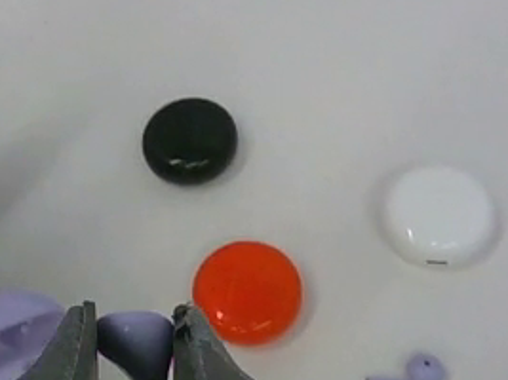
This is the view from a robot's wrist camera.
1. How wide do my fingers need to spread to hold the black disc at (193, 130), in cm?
5 cm
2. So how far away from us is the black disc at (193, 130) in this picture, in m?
0.37 m
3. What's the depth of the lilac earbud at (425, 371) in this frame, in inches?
12 in
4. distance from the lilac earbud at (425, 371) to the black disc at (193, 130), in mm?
159 mm
